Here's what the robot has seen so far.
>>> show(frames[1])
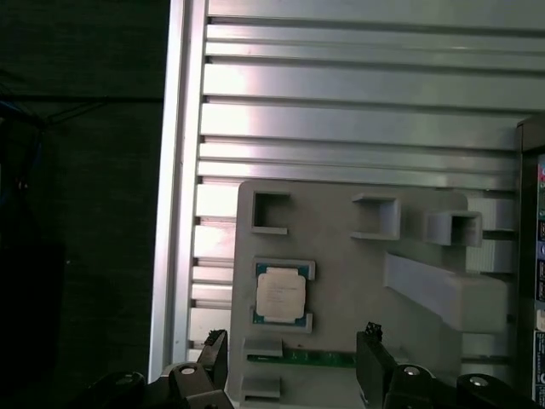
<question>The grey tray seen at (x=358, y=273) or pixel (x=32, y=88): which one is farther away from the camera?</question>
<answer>pixel (x=32, y=88)</answer>
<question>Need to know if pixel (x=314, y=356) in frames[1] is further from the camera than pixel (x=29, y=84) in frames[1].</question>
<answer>no</answer>
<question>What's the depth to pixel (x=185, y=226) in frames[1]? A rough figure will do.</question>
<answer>approx. 0.33 meters</answer>
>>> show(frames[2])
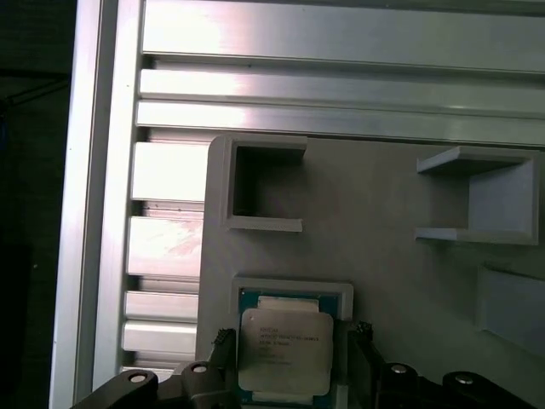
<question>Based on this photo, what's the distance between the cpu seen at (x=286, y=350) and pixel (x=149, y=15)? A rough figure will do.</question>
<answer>approx. 0.19 meters</answer>
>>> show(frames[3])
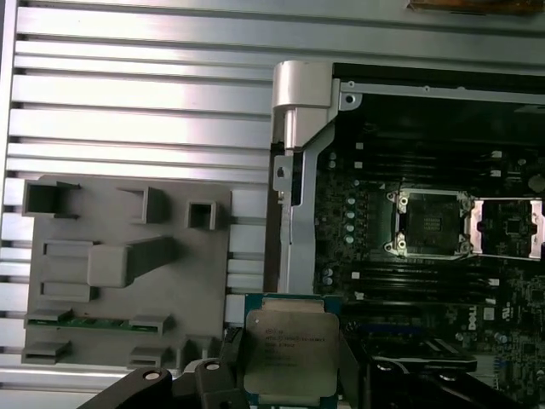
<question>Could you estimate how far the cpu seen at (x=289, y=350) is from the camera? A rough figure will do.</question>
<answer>approx. 0.15 meters</answer>
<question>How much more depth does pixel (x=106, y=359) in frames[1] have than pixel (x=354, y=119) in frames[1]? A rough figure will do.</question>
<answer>approx. 0.83 meters</answer>
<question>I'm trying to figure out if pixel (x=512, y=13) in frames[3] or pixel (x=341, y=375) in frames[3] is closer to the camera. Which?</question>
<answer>pixel (x=341, y=375) in frames[3]</answer>
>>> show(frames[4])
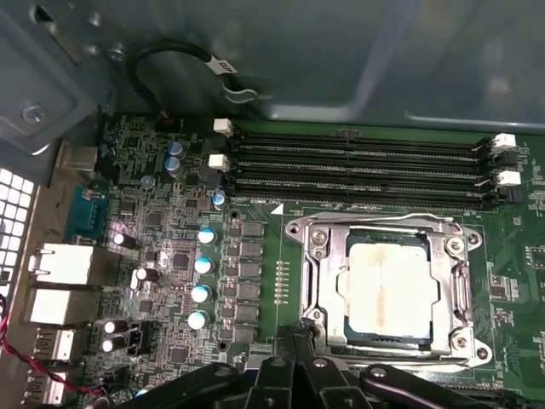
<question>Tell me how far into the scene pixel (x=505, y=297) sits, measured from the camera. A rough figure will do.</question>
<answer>approx. 0.17 meters</answer>
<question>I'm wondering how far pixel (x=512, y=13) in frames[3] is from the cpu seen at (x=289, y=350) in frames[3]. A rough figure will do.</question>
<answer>approx. 0.47 meters</answer>
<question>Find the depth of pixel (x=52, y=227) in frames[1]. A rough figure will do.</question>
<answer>approx. 1.19 meters</answer>
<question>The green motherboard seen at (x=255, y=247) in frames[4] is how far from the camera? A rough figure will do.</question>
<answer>approx. 0.17 meters</answer>
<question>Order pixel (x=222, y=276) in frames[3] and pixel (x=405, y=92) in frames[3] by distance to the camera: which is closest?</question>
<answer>pixel (x=405, y=92) in frames[3]</answer>
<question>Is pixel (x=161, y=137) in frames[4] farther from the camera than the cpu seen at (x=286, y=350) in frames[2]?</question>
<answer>yes</answer>
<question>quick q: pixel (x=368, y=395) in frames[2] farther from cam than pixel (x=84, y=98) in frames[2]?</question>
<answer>no</answer>
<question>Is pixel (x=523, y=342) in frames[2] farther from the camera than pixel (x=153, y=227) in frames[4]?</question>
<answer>no</answer>
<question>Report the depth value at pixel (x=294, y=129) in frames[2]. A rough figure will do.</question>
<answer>approx. 0.18 meters</answer>
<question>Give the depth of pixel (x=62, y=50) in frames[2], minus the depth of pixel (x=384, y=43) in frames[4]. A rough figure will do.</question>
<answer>0.91 meters</answer>
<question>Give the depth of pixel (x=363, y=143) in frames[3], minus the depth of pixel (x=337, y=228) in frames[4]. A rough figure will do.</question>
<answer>0.19 meters</answer>
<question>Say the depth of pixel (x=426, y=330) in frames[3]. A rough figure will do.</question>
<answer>approx. 0.36 meters</answer>
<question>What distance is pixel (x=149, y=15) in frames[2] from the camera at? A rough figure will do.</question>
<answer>approx. 0.18 meters</answer>
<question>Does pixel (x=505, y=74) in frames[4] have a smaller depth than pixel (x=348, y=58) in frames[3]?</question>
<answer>yes</answer>
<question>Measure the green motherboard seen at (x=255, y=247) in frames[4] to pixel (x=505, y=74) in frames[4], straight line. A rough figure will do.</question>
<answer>approx. 0.14 meters</answer>
